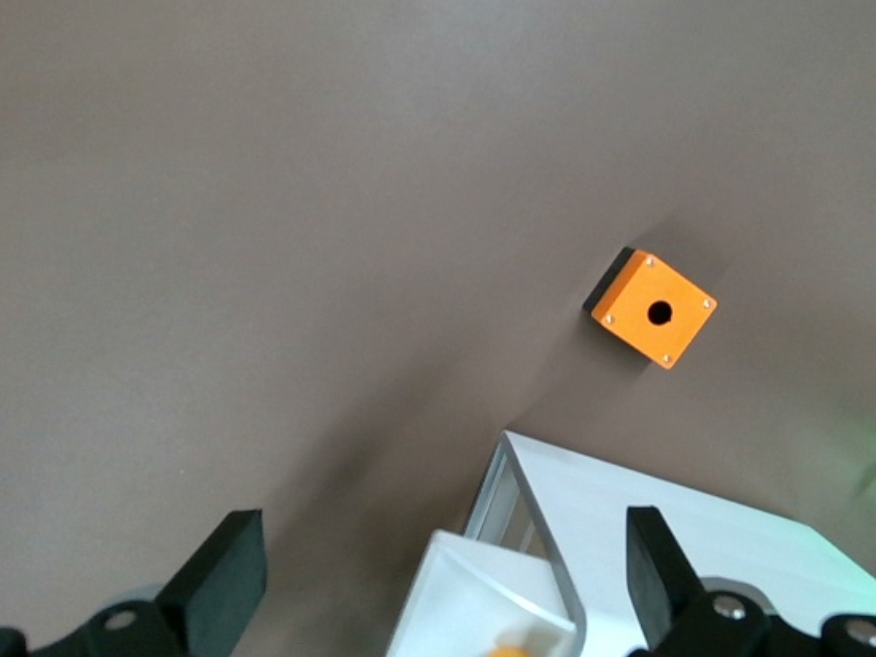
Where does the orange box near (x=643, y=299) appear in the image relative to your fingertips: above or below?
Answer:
above
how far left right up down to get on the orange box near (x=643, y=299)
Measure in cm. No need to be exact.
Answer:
15 right, then 1 up
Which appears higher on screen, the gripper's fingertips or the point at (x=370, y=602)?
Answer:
the gripper's fingertips
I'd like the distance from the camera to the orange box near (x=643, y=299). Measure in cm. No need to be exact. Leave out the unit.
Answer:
51
